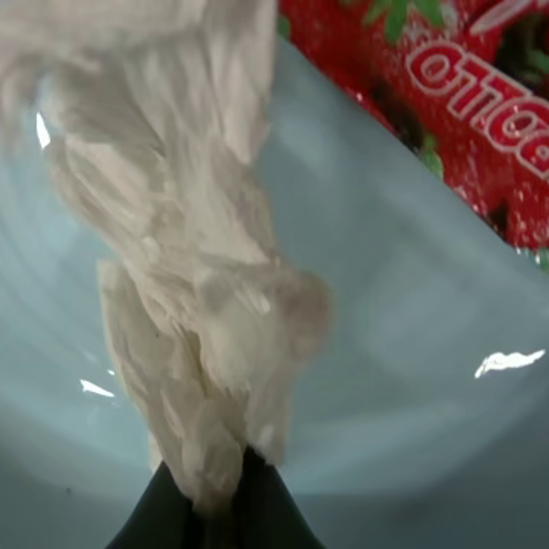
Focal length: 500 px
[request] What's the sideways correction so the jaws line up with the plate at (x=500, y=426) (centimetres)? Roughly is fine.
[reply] Right by 5 cm.
